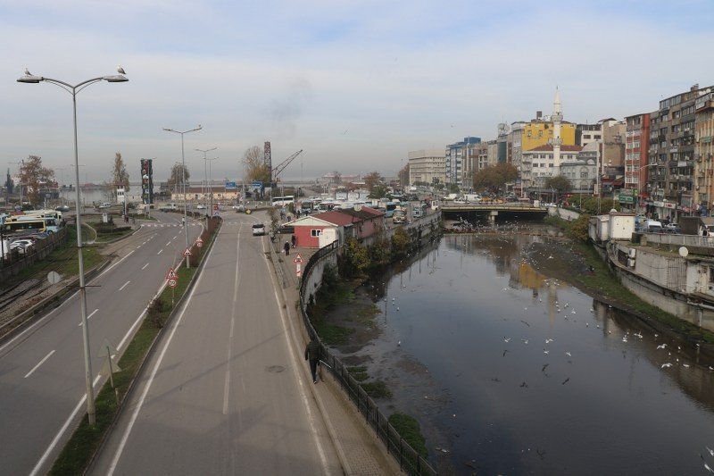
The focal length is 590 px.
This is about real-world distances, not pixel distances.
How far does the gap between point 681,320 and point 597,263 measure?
72.4 feet

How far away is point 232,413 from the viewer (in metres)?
15.5

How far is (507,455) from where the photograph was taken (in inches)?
725

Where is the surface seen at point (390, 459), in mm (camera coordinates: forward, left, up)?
(12414, -705, -4665)

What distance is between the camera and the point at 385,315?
36781 millimetres

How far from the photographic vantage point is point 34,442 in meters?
13.9

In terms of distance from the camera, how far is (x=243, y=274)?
37.1 metres

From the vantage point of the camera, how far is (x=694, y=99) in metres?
66.8

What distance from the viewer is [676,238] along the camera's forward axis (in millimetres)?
42125

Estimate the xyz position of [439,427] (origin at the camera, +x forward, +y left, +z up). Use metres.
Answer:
(20.22, -2.83, -6.49)

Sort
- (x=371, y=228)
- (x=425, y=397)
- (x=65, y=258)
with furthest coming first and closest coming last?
(x=371, y=228), (x=65, y=258), (x=425, y=397)

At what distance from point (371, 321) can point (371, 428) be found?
2095 centimetres

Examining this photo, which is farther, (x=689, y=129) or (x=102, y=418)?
(x=689, y=129)

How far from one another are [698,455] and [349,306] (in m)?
23.1

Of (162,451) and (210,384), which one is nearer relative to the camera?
(162,451)

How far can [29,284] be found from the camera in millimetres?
37094

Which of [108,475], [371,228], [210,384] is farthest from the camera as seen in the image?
[371,228]

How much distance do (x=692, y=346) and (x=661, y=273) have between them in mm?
8018

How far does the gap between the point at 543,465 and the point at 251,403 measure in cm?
903

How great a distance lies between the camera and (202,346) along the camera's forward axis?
2184 cm

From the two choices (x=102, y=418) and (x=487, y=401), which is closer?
(x=102, y=418)

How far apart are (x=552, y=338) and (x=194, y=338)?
1934 cm

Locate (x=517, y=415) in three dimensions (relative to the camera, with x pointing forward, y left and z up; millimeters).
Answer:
(21547, -5860, -6497)
